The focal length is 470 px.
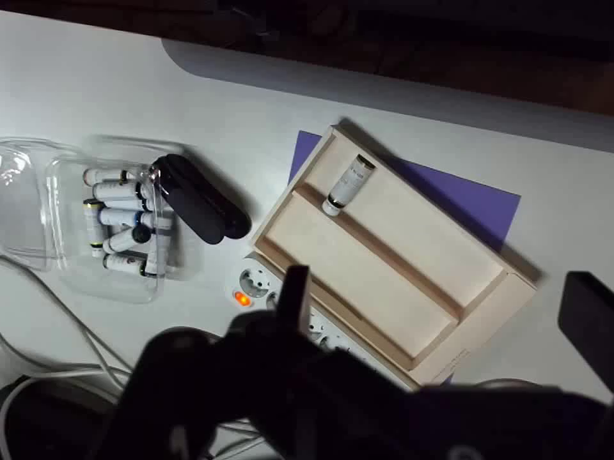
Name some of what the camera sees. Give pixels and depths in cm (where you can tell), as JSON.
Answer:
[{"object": "purple sheet", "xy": [470, 198], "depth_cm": 49.9}, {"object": "clear container", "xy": [69, 268]}, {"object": "white vial", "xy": [352, 181], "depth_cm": 51.3}, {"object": "wooden tray", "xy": [476, 322], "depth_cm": 51.6}]

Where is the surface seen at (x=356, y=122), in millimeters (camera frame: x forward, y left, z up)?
(518, -55, 120)

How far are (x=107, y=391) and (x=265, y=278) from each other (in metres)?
0.375

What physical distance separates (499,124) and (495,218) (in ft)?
0.330

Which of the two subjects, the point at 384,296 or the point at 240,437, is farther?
the point at 240,437

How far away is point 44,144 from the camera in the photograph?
66.1 centimetres

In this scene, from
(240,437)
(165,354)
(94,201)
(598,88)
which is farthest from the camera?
(598,88)

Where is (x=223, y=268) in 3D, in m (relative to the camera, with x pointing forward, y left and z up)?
(0.633, 0.109, -0.050)

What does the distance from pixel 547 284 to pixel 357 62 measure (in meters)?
0.953

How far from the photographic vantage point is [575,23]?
1.444ft

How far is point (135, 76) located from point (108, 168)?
4.85 inches

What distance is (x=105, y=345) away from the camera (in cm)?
74.1

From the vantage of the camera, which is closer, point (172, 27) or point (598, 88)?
point (598, 88)

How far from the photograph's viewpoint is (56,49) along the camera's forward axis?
2.012 ft

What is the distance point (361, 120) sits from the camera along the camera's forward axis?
515 mm

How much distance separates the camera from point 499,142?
474 millimetres

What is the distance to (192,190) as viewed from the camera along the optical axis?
0.563 meters

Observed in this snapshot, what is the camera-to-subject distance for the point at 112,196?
23.99 inches
